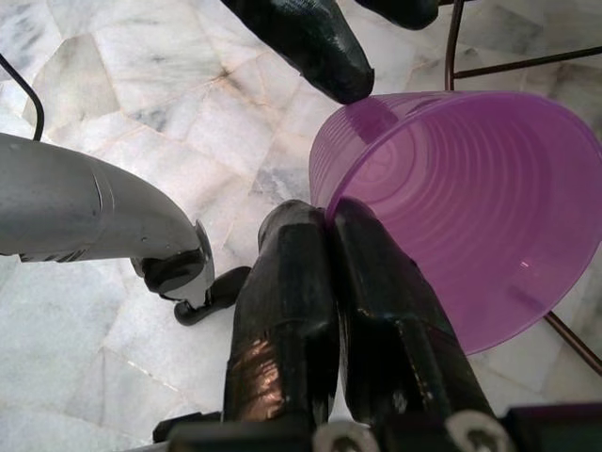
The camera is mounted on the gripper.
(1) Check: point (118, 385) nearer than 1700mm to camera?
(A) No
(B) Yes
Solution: B
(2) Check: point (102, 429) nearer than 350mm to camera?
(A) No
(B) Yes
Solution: A
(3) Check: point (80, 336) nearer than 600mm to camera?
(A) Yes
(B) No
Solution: B
